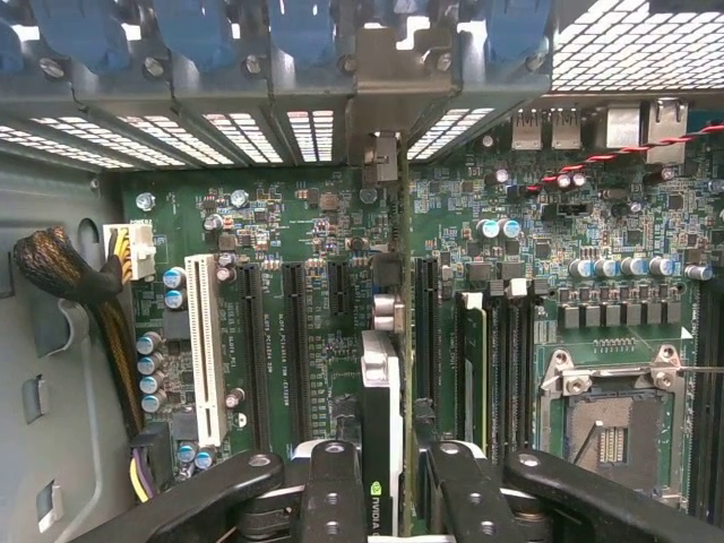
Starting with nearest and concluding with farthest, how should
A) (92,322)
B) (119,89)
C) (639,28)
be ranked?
(119,89)
(639,28)
(92,322)

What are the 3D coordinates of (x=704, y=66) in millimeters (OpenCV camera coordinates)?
(115, -71, 148)

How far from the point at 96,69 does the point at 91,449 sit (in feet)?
0.52

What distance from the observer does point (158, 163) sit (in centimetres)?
18.0

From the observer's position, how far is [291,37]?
8.5cm

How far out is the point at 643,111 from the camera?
187 millimetres

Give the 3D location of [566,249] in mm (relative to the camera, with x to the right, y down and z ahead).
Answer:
(100, -13, 217)

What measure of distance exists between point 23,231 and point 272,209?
3.72 inches

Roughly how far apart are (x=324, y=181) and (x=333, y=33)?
120mm

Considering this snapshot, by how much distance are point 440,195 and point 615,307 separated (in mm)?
103

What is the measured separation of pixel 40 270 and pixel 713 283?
28.7cm

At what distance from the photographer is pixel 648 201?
0.22 meters

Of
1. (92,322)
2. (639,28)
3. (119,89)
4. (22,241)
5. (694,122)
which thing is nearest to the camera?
(119,89)

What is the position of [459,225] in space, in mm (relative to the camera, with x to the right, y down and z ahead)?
(47, -24, 212)

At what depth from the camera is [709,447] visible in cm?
23.2

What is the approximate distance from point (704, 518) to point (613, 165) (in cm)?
19.4

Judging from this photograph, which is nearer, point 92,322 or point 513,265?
point 92,322

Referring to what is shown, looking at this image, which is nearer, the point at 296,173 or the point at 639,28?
the point at 639,28

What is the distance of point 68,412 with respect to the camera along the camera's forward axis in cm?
16.9

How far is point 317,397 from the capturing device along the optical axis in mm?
217

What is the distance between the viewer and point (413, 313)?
0.21 m

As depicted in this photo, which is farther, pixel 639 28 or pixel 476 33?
pixel 639 28

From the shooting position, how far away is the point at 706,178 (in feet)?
0.72
